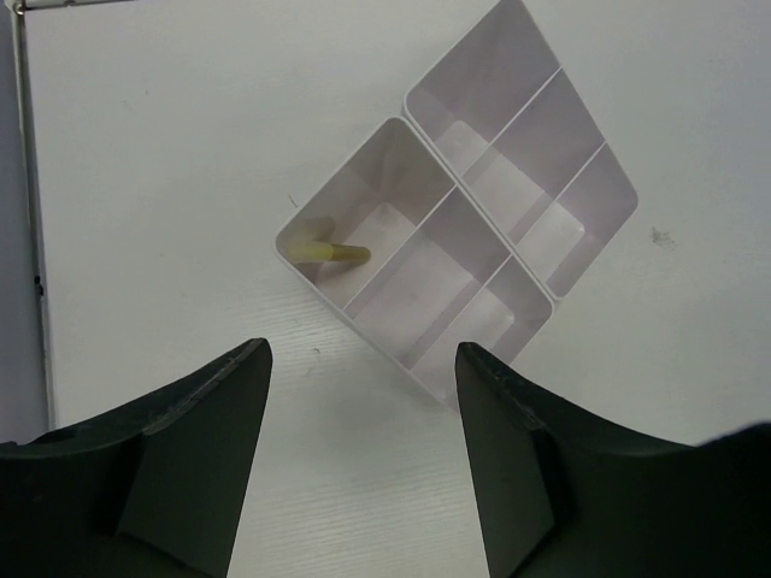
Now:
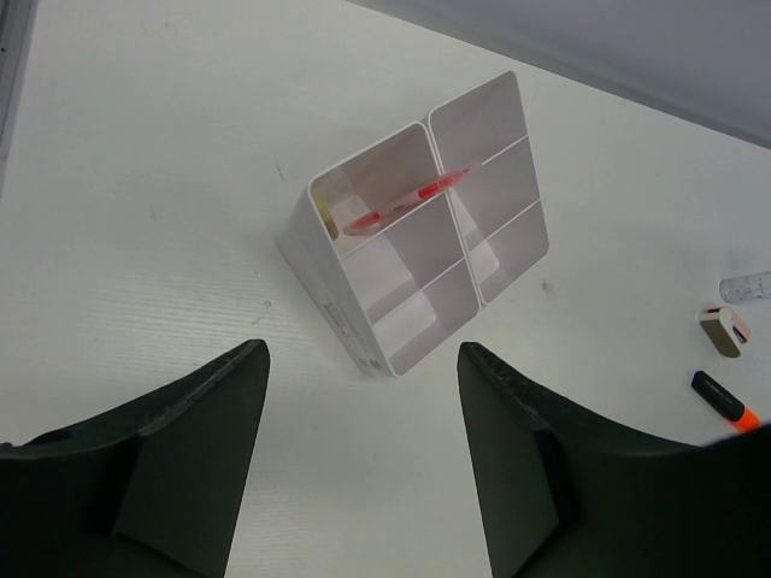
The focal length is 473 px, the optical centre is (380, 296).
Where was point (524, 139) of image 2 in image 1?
[558, 73]
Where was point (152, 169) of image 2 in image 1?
[169, 245]
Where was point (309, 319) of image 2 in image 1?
[364, 357]
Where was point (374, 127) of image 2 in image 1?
[387, 115]
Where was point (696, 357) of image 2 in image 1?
out of view
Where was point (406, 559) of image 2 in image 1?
out of view
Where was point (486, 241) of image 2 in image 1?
[557, 207]
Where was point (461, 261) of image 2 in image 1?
[511, 257]
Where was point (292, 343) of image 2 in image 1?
[351, 388]
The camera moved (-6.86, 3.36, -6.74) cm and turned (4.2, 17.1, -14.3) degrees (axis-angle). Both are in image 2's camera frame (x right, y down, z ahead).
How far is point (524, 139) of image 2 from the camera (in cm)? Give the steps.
Match in image 1: (558, 73)
Lens distortion: small
Without the rotation = (558, 73) rotated by (-4.2, -17.1, 14.3) degrees = (447, 157)
Shift in x = 447 - 524 = -77 px
Pixels from centre = 447 - 380 = 67 px
Depth = (focal length * move right - pixels from centre * move ahead) / shift = (473 * (-6.86) - 67 * (-6.74)) / (-77) = (-3244.78 - (-451.58)) / (-77) = -2793.2 / (-77) = 36.3 cm
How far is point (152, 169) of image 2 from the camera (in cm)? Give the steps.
Match in image 1: (169, 245)
Lens distortion: small
Without the rotation = (169, 245) rotated by (-4.2, -17.1, 14.3) degrees = (-7, 193)
Shift in x = -7 - 152 = -159 px
Pixels from centre = -7 - 380 = -387 px
Depth = (focal length * move right - pixels from centre * move ahead) / shift = (473 * (-6.86) - (-387) * (-6.74)) / (-159) = (-3244.78 - 2608.38) / (-159) = -5853.16 / (-159) = 36.8 cm
